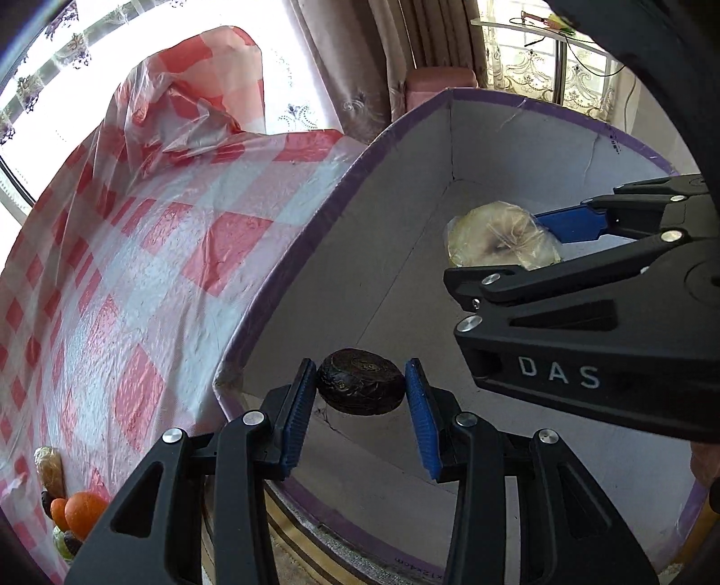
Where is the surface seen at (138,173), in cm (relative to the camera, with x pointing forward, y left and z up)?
(30.5, 35.9, 20.3)

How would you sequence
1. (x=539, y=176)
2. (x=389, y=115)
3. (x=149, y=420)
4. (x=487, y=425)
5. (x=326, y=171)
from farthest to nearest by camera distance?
(x=389, y=115) > (x=539, y=176) > (x=326, y=171) > (x=149, y=420) > (x=487, y=425)

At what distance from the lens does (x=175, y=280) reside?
0.157m

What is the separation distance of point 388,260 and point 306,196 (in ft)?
0.294

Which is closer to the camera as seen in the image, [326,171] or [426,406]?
[426,406]

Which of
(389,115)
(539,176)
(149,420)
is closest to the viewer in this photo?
(149,420)

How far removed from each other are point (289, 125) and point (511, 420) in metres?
1.080

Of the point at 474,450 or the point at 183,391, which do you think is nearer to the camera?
the point at 474,450

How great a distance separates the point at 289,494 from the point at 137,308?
0.578 feet

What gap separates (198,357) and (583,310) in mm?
154

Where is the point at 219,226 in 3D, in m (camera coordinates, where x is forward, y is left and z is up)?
(0.170, 0.099, 0.051)

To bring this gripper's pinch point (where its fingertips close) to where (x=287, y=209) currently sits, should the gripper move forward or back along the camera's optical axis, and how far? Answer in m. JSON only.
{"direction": "forward", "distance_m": 0.026}

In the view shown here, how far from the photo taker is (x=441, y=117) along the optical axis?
0.208 meters

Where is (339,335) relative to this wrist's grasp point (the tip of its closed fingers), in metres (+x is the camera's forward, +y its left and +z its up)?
(0.061, 0.015, 0.010)

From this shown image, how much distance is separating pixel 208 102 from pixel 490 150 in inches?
11.77

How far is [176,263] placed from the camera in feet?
0.545

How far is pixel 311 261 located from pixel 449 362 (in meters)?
0.126

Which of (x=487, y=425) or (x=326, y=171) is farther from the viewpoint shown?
(x=326, y=171)

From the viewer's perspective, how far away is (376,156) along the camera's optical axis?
0.548 ft

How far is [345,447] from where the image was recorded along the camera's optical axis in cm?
16.2

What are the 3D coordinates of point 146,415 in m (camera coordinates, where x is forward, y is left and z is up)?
(0.113, 0.124, -0.066)

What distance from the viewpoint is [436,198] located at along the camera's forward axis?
0.268m

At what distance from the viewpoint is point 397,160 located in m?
0.186

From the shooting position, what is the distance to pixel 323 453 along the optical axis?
134mm

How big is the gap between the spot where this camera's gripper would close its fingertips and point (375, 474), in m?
0.076

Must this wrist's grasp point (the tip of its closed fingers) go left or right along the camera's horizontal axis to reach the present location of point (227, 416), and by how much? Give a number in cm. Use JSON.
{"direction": "left", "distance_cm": 5.2}

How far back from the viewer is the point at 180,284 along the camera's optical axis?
0.502 feet
